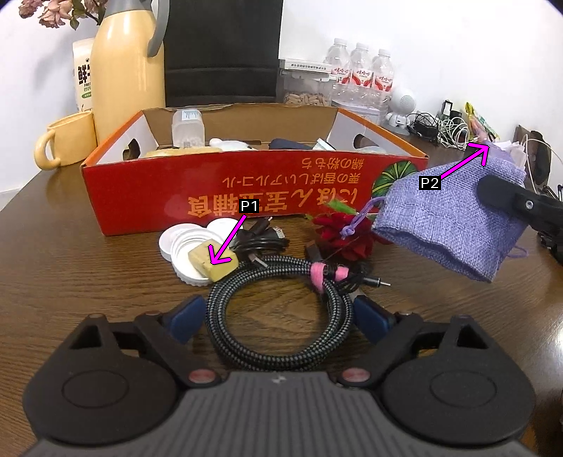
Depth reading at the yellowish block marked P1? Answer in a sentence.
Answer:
The yellowish block marked P1 sits 0.159 m from the camera.
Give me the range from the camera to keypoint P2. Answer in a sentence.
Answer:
The z-distance from the camera to keypoint P2 is 0.496 m.
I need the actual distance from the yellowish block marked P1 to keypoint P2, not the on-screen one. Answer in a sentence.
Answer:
Going straight from the yellowish block marked P1 to keypoint P2 covers 0.709 m.
